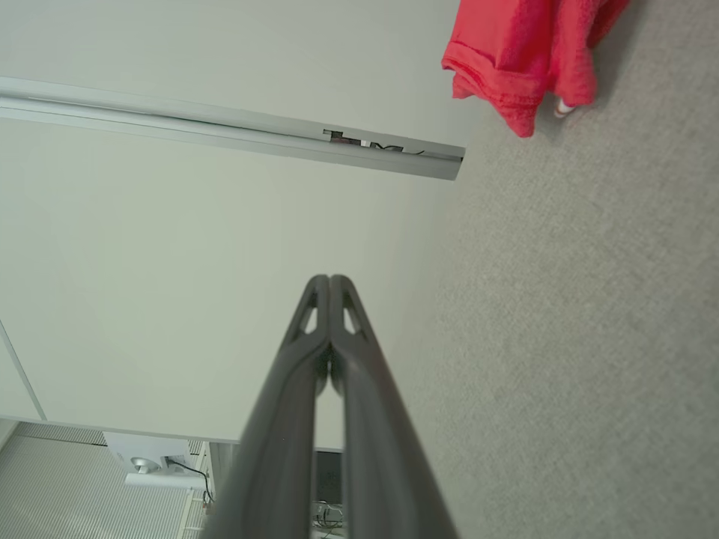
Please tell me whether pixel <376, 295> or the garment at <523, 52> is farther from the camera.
pixel <376, 295>
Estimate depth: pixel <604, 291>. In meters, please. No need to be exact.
0.18 m
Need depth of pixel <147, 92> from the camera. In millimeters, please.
592 mm
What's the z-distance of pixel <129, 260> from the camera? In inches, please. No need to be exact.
31 in
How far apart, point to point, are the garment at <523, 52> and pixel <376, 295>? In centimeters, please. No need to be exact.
70 cm
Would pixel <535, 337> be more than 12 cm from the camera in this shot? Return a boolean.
true
